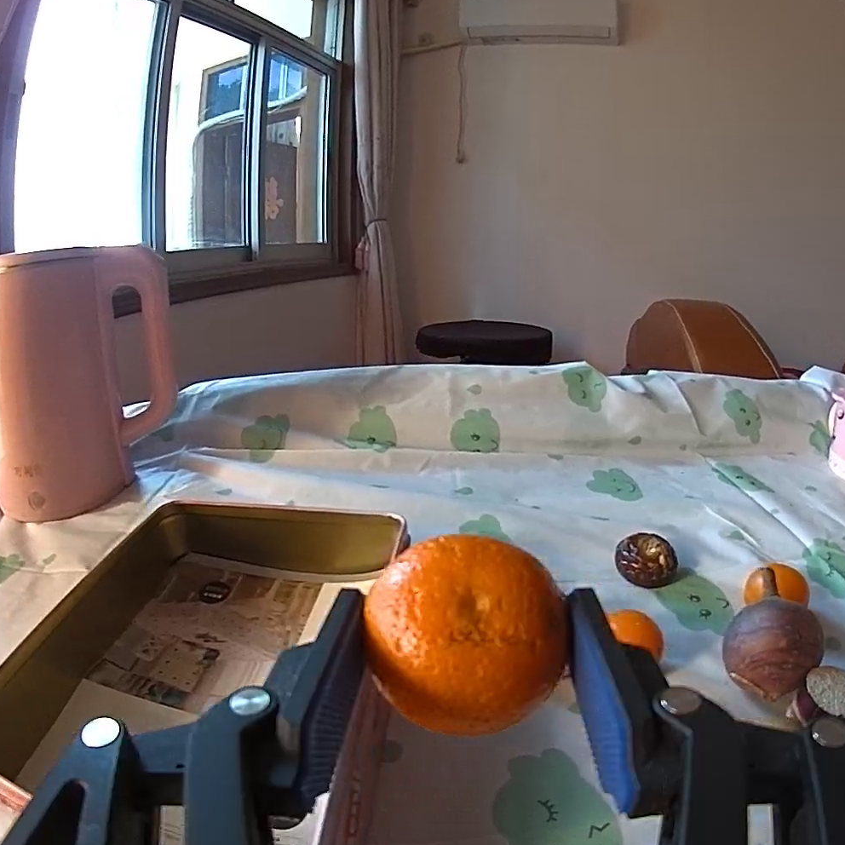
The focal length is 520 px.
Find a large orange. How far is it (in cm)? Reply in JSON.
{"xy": [464, 637], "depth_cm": 9.7}
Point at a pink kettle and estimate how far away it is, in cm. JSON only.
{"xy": [72, 382], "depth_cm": 31.8}
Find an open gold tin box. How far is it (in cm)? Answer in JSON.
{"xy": [81, 637], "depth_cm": 18.9}
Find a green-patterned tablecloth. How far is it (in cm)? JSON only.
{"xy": [566, 824], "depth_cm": 14.9}
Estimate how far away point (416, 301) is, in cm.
261.9
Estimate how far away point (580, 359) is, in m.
2.555
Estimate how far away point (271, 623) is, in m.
0.246
